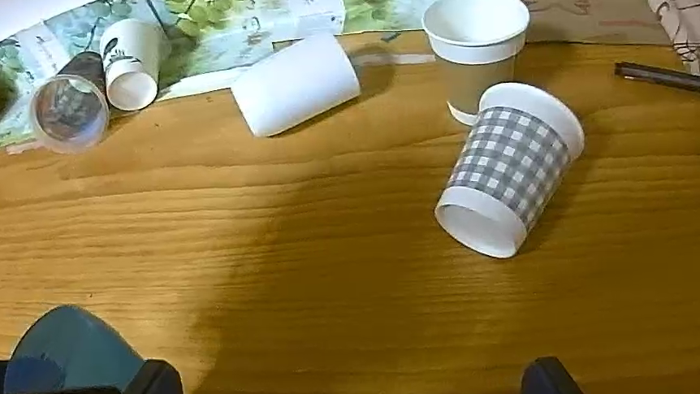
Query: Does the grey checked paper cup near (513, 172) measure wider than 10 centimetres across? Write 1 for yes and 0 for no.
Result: 0
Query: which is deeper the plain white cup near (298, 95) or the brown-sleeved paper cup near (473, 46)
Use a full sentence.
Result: Ranking the plain white cup near (298, 95) and the brown-sleeved paper cup near (473, 46) by depth, the farther comes out as the plain white cup.
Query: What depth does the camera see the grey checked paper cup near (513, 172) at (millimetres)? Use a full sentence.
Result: The distance from the camera to the grey checked paper cup near (513, 172) is 256 millimetres.
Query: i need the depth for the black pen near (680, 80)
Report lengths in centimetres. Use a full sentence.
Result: The black pen near (680, 80) appears at a camera distance of 32.8 centimetres.
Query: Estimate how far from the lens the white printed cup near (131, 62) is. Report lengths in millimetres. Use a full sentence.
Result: The distance between the lens and the white printed cup near (131, 62) is 439 millimetres.
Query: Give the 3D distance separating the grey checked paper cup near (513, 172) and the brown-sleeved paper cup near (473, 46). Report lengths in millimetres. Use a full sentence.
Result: The Euclidean distance from the grey checked paper cup near (513, 172) to the brown-sleeved paper cup near (473, 46) measures 90 millimetres.
